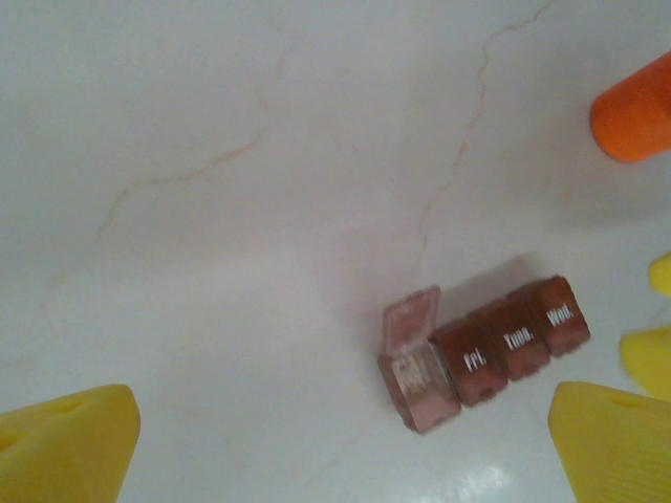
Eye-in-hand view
how far away is the containers @ (482,351) from the camera in this shot
I need it in inches.
Answer: 8.1 inches.
Which one's nearer, point (42,278) or the orange bottle @ (634,105)?
Answer: Point (42,278).
Tell me the distance from the viewpoint to point (43,393). I need it in inches.
Answer: 7.1 inches.
Which is nearer to the camera, would you say: point (114,181) or point (515,133)?
Answer: Point (114,181).
Range to point (201,183) (inches)?
Answer: 8.2 inches.
